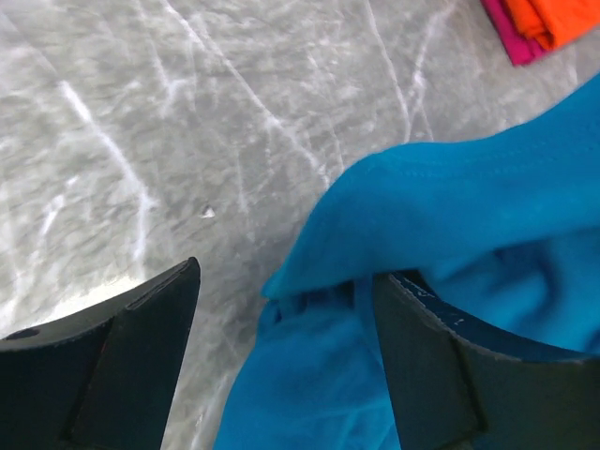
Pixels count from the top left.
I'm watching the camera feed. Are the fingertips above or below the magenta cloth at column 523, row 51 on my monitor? below
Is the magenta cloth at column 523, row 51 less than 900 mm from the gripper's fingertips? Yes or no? yes
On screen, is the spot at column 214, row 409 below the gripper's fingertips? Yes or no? yes
